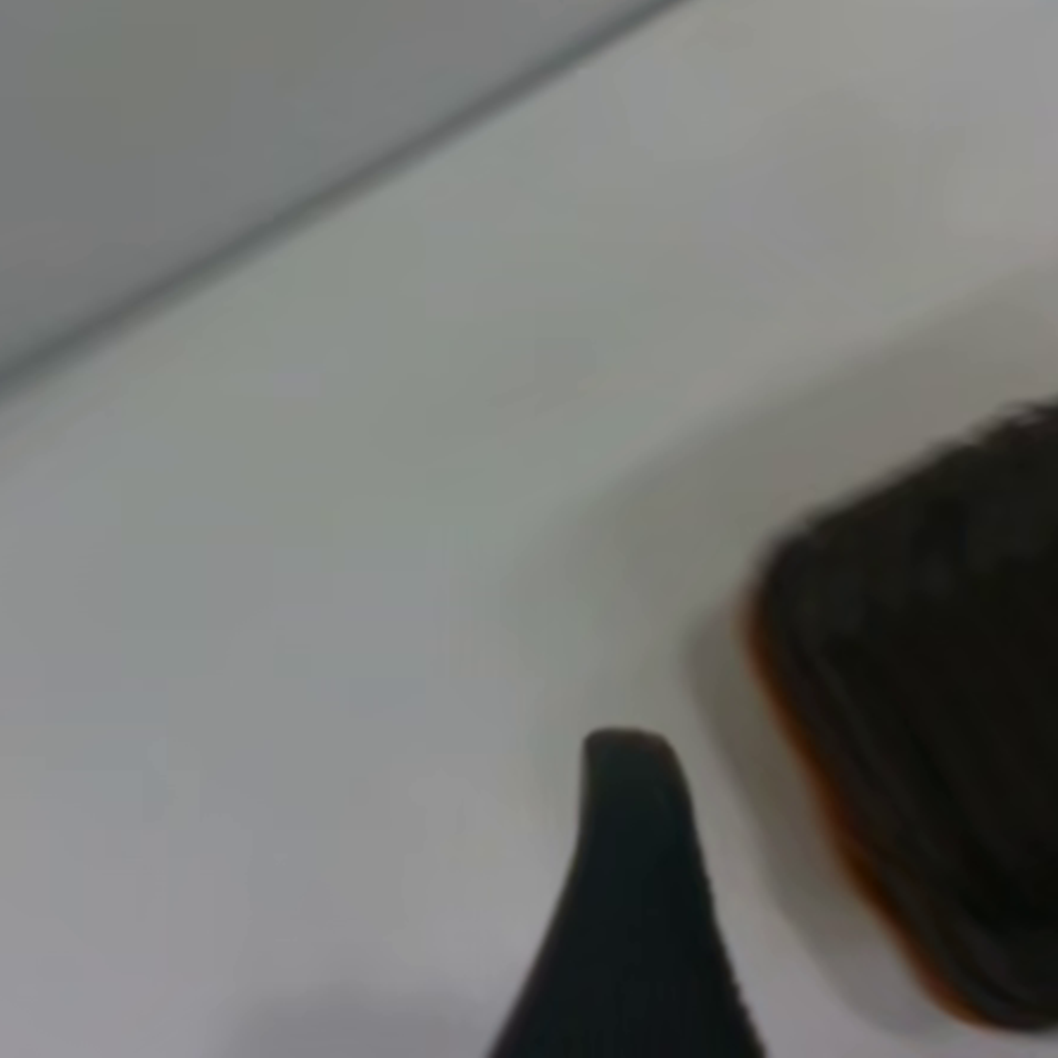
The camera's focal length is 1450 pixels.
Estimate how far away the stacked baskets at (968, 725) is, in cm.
54.4
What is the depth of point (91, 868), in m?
0.64
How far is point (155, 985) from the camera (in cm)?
61.8
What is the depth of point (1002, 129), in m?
0.74
